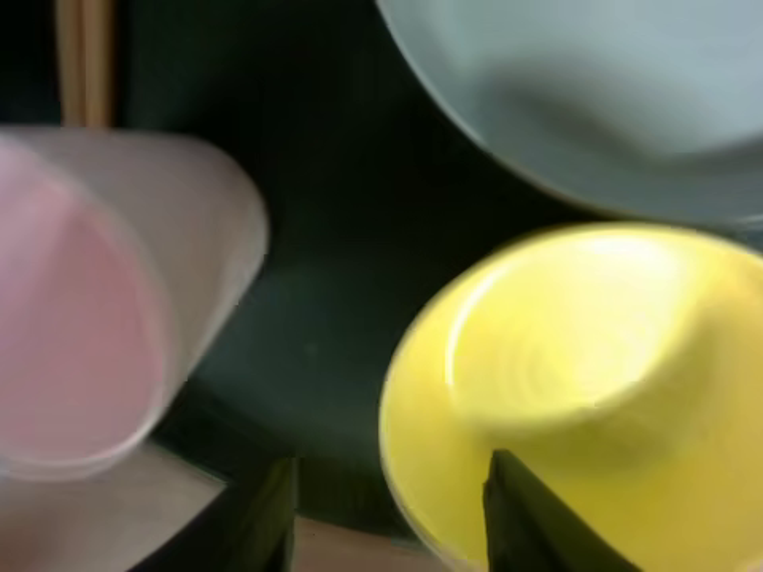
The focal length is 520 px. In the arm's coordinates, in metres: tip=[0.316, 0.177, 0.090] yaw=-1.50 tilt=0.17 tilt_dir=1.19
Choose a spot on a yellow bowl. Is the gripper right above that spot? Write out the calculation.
Yellow bowl: at (630, 355)
Where the gripper would land: (428, 292)
Error right in the image ≈ 0.067 m
Error up in the image ≈ -0.015 m
Image right, in the arm's axes = (cos(yaw), sin(yaw)) = (cos(-1.50), sin(-1.50)) = (0.071, -0.997)
Image up, in the arm's axes = (-sin(yaw), cos(yaw)) = (0.997, 0.071)
Move = error right × image right + error up × image up = 0.067 × (0.071, -0.997) + (-0.015) × (0.997, 0.071) = (-0.010, -0.068) m
Goal = tip + move = (0.316, 0.177) + (-0.010, -0.068) = (0.306, 0.109) m
Distance to move = √((-0.010)² + (-0.068)²) = 0.069 m
Lined up (within 0.02 m)? 0.069 ≥ 0.02, so no
